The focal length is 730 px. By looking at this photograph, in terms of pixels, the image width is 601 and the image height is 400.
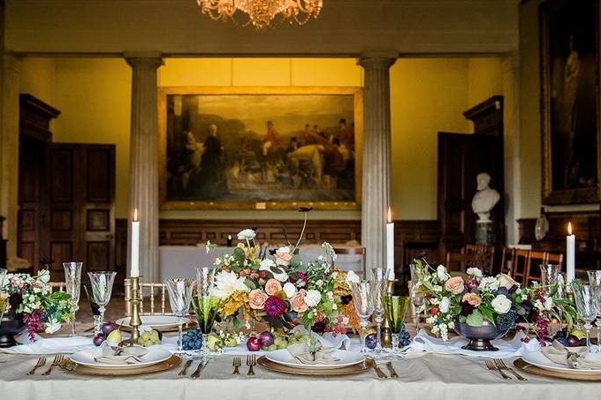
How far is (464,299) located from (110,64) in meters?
10.2

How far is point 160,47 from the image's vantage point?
29.2 ft

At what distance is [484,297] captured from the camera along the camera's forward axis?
8.24 ft

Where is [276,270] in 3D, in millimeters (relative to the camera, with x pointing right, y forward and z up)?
(-82, 2419, -235)

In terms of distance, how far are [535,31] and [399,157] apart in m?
3.70

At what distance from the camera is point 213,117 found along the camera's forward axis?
1155 cm

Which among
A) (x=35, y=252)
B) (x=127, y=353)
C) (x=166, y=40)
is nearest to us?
(x=127, y=353)

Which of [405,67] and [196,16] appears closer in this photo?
[196,16]

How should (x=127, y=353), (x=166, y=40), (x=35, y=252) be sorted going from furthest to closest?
(x=35, y=252), (x=166, y=40), (x=127, y=353)

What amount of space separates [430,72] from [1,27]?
6648 millimetres

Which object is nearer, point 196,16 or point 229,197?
point 196,16

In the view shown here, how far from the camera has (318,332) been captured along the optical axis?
2.52m

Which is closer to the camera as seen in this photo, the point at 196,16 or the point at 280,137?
the point at 196,16

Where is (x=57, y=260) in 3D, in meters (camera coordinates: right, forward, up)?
(-3.73, 10.97, -0.94)

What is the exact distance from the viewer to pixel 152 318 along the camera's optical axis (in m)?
3.18

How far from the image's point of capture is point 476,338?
2.55m

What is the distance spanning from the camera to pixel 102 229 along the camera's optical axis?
1103cm

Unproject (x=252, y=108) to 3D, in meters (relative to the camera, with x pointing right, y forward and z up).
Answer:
(-0.77, 11.60, 1.47)

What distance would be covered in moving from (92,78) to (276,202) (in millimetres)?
3631

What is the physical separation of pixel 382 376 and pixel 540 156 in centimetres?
709

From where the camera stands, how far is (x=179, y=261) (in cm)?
909

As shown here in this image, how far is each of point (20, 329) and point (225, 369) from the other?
0.85 m

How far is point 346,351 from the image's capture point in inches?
91.8
